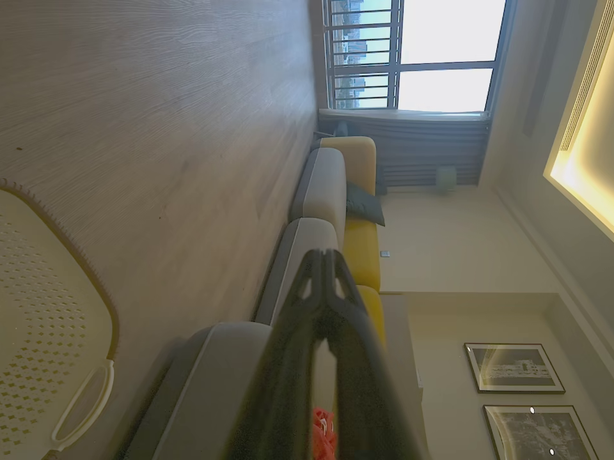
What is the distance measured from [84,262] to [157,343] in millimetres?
476

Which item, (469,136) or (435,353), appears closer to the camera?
(435,353)

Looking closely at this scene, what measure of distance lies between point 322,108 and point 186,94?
10.695 feet

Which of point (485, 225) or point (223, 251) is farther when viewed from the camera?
point (485, 225)

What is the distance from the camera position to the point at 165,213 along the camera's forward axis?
84.6cm

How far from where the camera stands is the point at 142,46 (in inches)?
29.42

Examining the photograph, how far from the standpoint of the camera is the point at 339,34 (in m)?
3.699

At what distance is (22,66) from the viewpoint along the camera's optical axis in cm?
47.9

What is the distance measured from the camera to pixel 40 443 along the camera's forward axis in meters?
0.370

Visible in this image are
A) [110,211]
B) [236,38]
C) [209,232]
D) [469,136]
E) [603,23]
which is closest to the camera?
[110,211]

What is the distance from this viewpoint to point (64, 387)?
42.5cm

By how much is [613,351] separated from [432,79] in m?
3.608

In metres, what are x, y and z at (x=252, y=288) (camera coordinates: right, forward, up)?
(-0.256, 1.493, -0.273)

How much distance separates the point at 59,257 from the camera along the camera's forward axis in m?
0.398

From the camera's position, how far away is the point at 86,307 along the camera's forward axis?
1.480 ft

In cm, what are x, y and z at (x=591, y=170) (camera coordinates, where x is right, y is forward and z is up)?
(300.6, 299.4, 62.5)

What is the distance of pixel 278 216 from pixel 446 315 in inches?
81.99

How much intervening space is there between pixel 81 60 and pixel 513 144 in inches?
190.60

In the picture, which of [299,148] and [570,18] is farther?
[570,18]

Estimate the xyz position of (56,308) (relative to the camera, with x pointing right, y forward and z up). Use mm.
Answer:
(-344, 448, -108)

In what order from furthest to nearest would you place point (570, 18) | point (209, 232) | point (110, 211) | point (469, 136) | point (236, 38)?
point (469, 136) > point (570, 18) > point (236, 38) > point (209, 232) > point (110, 211)

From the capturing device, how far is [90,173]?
0.611m

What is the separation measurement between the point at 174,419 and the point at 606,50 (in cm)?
431.6
